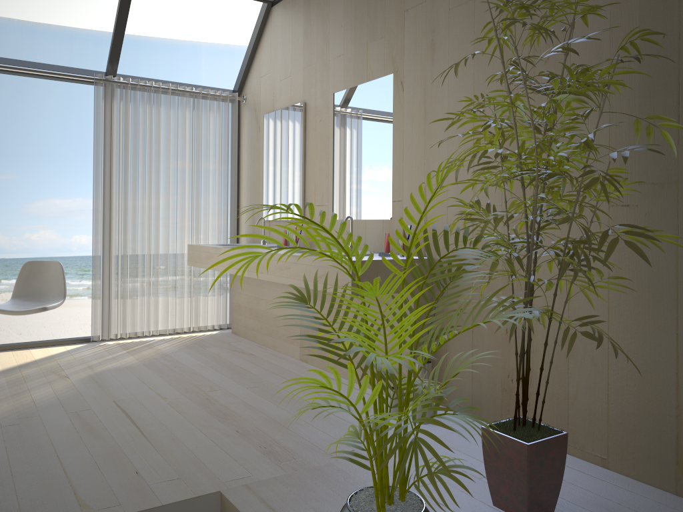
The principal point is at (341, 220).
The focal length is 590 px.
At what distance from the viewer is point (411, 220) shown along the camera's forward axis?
147cm

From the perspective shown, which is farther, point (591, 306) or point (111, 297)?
point (111, 297)

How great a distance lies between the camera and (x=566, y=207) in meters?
2.13

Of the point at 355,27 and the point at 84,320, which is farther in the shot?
the point at 84,320

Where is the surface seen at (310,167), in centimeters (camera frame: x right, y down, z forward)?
(-22, -39, 427)

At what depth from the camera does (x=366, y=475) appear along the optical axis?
2242mm

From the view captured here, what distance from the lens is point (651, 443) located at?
2.17 m

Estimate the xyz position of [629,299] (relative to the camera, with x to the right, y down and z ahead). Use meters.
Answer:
(1.10, 0.30, 2.25)

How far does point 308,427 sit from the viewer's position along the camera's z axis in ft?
9.07

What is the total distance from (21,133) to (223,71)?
16.1ft

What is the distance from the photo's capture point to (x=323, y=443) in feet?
8.41

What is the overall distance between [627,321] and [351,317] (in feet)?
5.53

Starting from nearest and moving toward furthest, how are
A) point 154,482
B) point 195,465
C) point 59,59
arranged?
point 154,482, point 195,465, point 59,59

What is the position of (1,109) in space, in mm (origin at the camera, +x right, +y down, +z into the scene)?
(-7616, -2487, 13232)

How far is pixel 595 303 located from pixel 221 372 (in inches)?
92.6

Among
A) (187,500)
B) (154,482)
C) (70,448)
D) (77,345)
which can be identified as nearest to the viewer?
(187,500)

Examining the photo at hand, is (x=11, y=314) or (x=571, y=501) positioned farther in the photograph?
(x=11, y=314)

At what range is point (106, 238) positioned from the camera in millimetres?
4632

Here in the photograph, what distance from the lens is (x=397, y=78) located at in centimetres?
345

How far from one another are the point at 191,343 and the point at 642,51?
372 cm

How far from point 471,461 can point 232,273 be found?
223 centimetres

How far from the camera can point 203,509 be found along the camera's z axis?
2057 millimetres

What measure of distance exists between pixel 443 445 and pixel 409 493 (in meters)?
0.41
